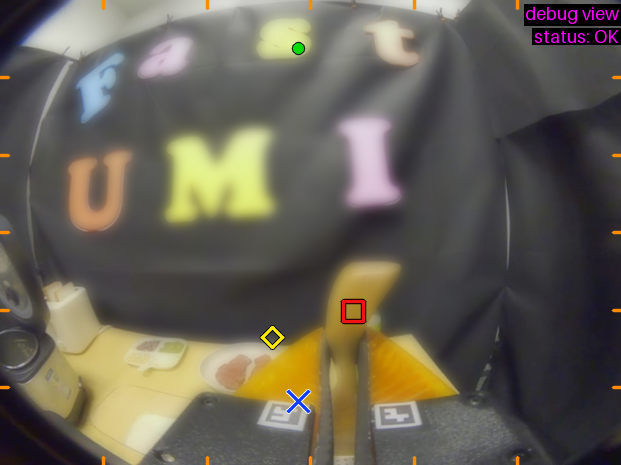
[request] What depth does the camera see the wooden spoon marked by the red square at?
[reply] 11.7 cm
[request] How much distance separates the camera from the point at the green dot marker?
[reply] 73.5 cm
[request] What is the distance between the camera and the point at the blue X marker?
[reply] 7.6 cm
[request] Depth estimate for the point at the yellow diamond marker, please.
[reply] 79.4 cm
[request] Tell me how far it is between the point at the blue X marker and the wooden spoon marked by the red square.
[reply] 5.5 cm
